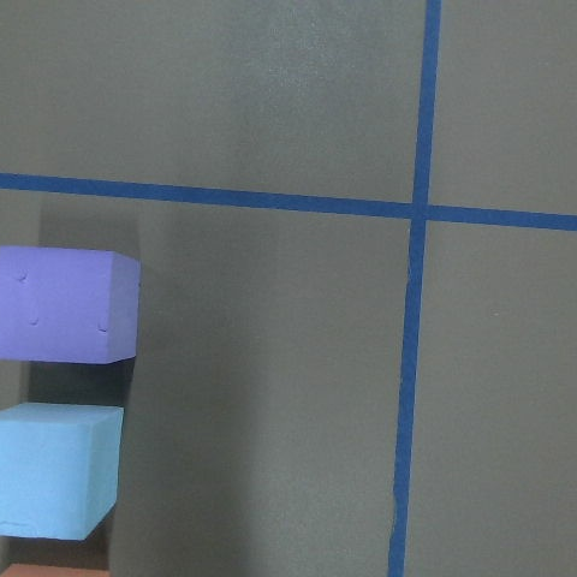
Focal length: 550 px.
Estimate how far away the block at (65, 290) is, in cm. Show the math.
True size ≈ 5.9 cm
Opposite edges: (62, 361), (68, 249)
Apparent size = √((68 − 62)² + (361 − 249)²) = 112 px
Depth = focal length × true size / apparent size = 550 × 5.9 / 112 = 29.0 cm
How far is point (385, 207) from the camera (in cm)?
35.9
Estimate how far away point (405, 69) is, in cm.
36.4
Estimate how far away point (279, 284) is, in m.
0.356
